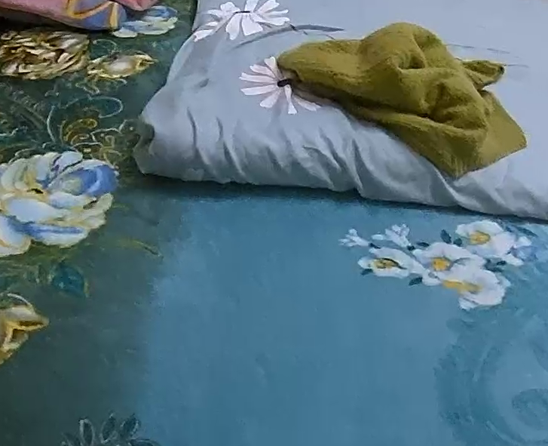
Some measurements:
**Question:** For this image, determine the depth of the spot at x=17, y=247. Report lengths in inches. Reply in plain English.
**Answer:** Seen from the camera, the spot at x=17, y=247 lies at a depth of 23.0 in.

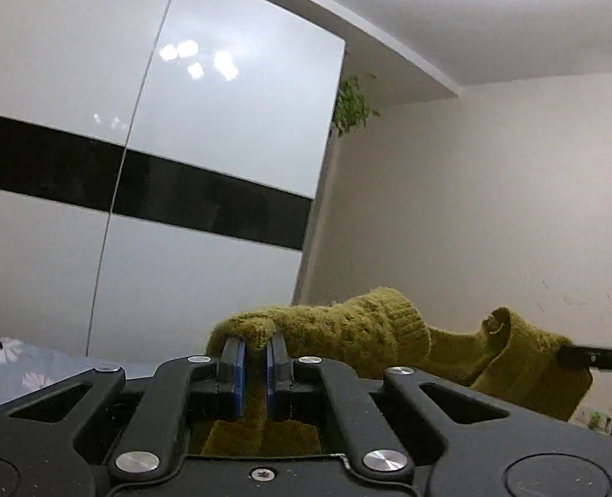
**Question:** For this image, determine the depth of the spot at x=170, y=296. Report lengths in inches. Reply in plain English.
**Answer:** Seen from the camera, the spot at x=170, y=296 lies at a depth of 73.6 in.

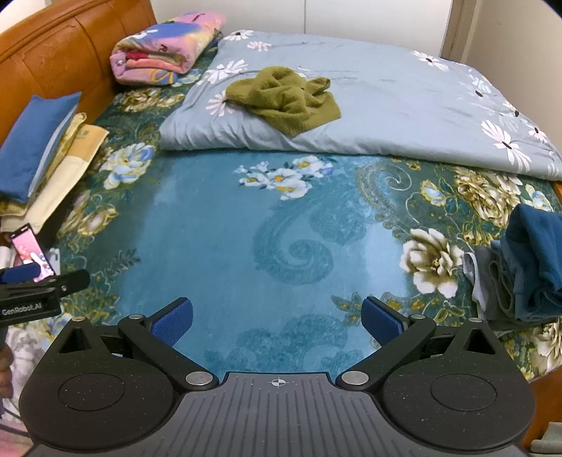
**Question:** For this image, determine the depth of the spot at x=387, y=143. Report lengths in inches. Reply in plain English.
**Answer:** Seen from the camera, the spot at x=387, y=143 lies at a depth of 24.5 in.

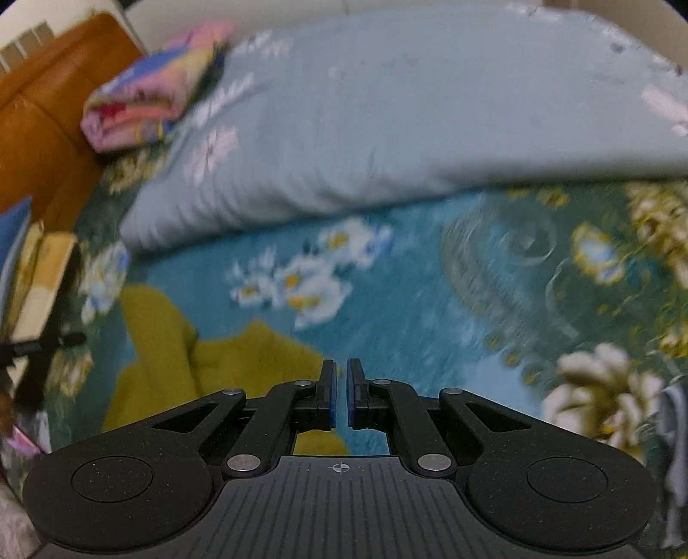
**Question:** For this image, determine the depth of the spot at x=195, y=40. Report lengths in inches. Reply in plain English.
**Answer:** Seen from the camera, the spot at x=195, y=40 lies at a depth of 33.5 in.

